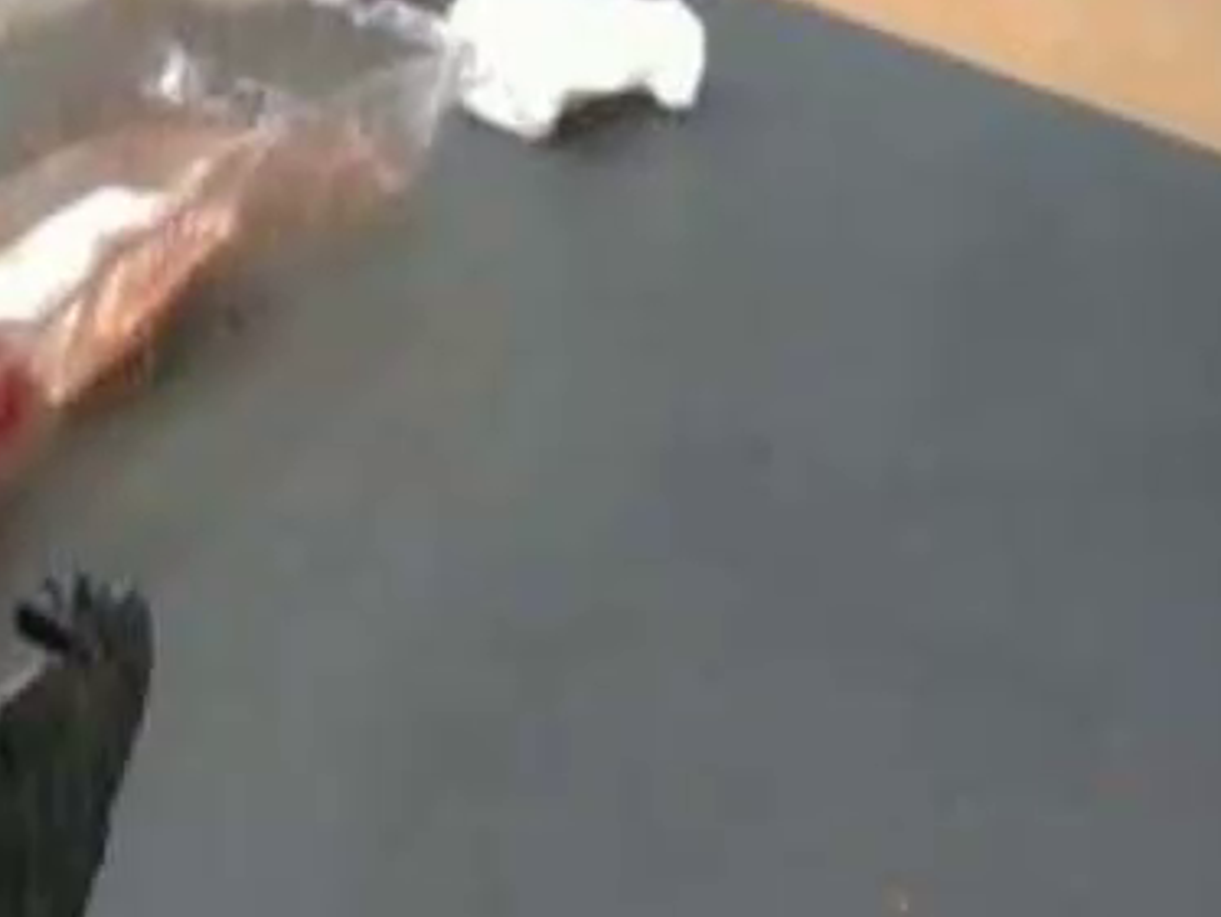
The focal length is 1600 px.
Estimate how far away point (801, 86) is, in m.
0.472
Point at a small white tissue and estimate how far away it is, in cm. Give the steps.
Location: (546, 44)
Endpoints: (450, 7), (693, 103)
Apparent size = sqrt((693 - 450)^2 + (103 - 7)^2) = 261 px
Physical size ≈ 6.7 cm
Distance = focal length * physical size / apparent size = 1600 * 6.7 / 261 = 41.1 cm
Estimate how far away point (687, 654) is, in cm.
28.7
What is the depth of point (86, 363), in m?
0.279
